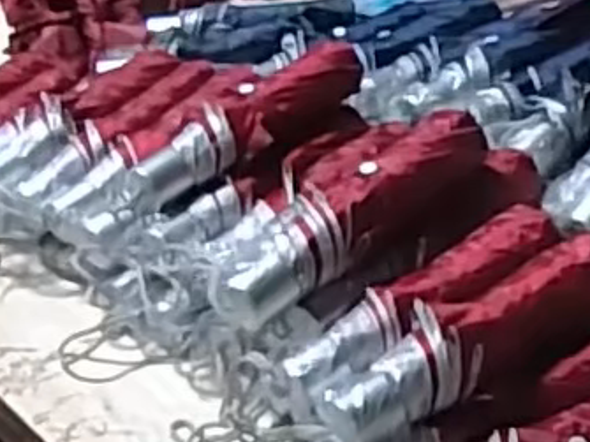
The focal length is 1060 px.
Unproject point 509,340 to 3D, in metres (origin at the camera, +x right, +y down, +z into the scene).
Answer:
(0.137, 0.077, 0.683)

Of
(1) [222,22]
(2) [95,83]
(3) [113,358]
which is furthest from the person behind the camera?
(1) [222,22]

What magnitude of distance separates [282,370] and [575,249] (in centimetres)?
21.9

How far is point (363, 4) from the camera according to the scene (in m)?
1.21

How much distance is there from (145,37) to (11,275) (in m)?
0.40

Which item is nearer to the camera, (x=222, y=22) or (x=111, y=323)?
(x=111, y=323)

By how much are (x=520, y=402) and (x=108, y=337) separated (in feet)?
1.03

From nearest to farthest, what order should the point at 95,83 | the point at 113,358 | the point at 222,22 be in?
the point at 113,358
the point at 95,83
the point at 222,22

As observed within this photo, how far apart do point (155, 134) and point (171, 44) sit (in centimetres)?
28.2

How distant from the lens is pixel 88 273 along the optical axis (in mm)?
820

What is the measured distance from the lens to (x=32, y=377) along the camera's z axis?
0.79m

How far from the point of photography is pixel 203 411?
0.75 meters

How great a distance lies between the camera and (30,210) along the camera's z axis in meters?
0.86

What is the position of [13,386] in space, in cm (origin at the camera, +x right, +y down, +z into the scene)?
(-21.0, 12.3, 78.0)

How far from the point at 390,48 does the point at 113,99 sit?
0.876 ft

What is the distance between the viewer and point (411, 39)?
1.03 meters

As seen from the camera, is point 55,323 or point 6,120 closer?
point 55,323

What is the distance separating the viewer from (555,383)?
0.69 metres

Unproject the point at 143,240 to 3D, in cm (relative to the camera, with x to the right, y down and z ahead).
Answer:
(-11.3, 1.4, 79.1)

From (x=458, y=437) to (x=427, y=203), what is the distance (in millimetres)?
176

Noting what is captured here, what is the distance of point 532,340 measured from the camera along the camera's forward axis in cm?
69.5

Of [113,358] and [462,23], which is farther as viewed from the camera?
[462,23]

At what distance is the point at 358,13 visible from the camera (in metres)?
1.20
